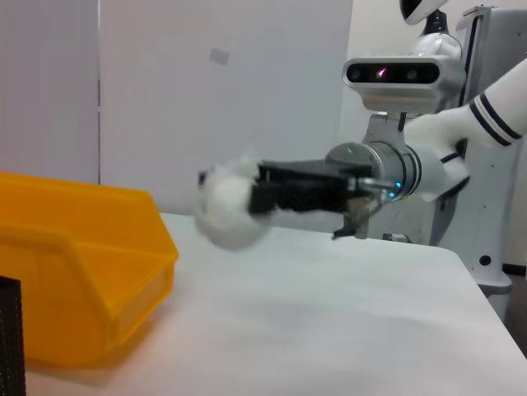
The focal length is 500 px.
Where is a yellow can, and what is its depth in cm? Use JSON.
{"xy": [73, 256], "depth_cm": 37.0}
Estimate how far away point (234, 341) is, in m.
0.471
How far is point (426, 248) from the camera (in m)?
0.783
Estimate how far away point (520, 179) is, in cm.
279.4
